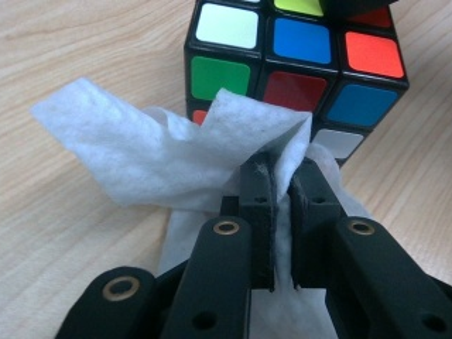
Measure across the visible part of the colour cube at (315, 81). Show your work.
Actual size ~ 5.8 cm
Edges: (187, 81), (407, 81)
Apparent size = 407 - 187 = 220 px
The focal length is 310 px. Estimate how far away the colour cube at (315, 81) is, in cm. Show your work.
Depth = focal length * actual size / apparent size = 310 * 5.8 / 220 = 8.2 cm
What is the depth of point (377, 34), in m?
0.08
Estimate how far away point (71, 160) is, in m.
0.11
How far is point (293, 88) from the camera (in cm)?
7.7
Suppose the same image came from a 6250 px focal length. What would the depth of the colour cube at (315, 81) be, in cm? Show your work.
Depth = focal length * actual size / apparent size = 6250 * 5.8 / 220 = 164.8 cm
